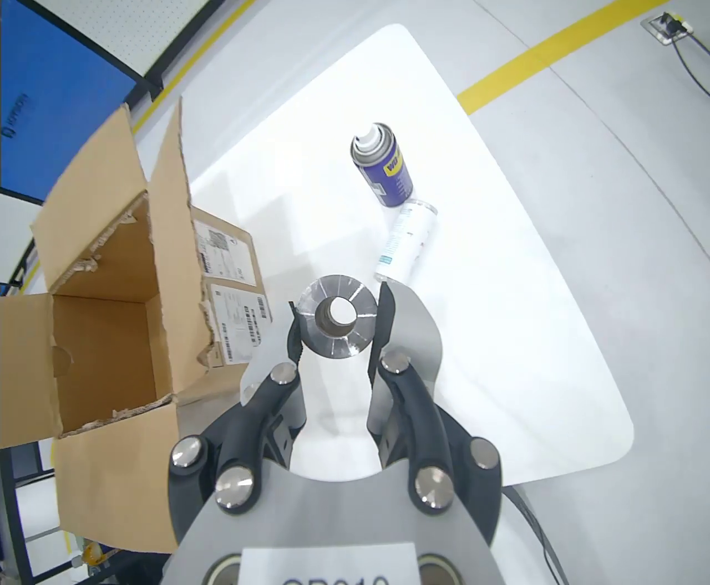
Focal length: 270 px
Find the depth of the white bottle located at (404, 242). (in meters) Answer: 0.283 meters.
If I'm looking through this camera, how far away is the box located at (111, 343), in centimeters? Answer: 46.6 centimeters.
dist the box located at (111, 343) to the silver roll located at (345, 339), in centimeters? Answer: 54.7 centimeters.
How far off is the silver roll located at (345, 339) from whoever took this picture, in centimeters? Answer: 11.8 centimeters.
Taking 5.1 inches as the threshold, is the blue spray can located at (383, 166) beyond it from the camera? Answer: Yes.
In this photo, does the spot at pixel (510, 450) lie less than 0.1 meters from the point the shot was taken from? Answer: No.
